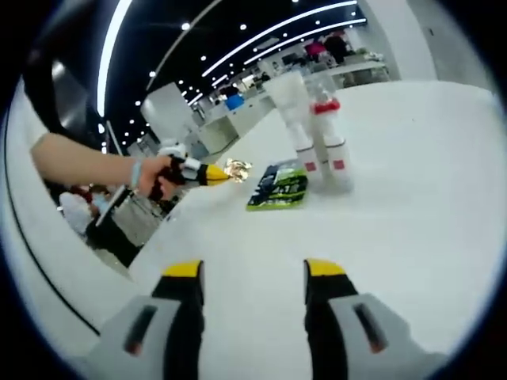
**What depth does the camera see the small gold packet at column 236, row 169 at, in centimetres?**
36.0 cm

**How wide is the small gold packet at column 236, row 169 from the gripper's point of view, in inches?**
2.2 in

